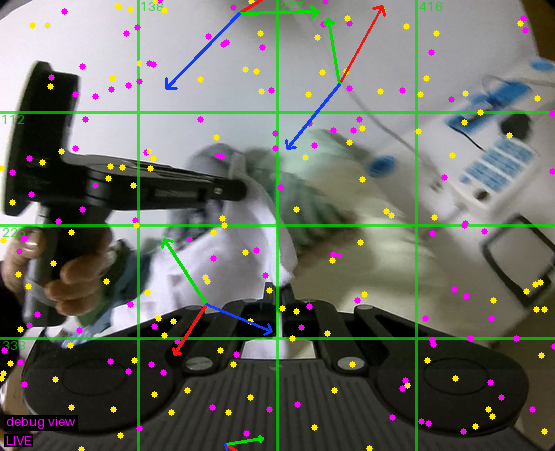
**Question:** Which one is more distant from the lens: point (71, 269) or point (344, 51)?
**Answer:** Point (344, 51)

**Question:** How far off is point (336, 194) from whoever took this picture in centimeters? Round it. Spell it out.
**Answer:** Thirty centimetres

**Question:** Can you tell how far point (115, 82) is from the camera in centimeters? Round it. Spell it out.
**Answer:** Forty centimetres

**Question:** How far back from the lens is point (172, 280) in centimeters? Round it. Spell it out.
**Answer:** Thirty-two centimetres

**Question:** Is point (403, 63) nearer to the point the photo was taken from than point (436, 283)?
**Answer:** No

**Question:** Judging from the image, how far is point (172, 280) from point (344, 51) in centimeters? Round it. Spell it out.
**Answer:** Fifty-two centimetres

